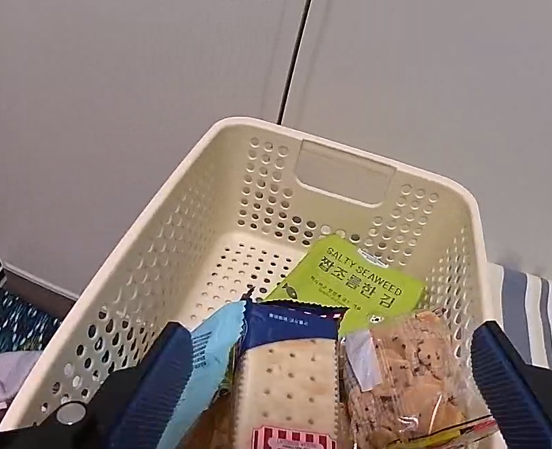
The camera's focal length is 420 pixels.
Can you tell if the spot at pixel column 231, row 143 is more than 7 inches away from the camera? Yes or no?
Yes

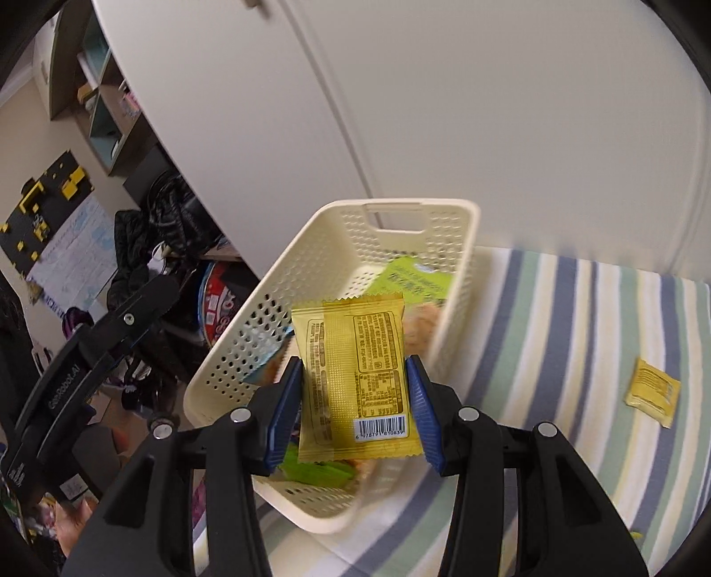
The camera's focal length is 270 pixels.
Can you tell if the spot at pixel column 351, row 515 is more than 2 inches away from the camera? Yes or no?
Yes

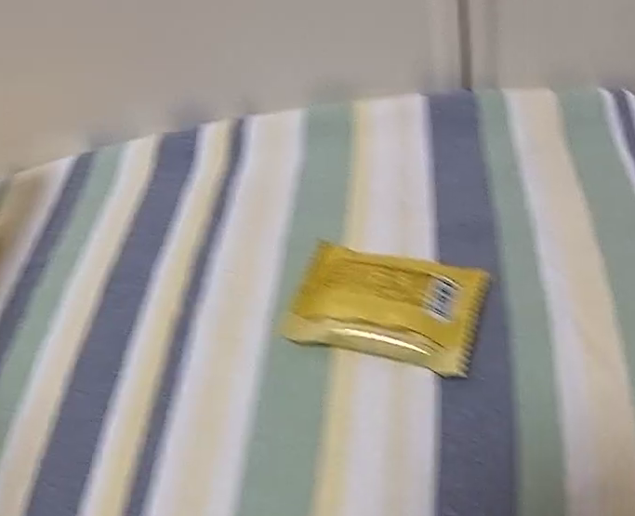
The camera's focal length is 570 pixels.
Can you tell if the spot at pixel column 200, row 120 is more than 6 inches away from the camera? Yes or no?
Yes

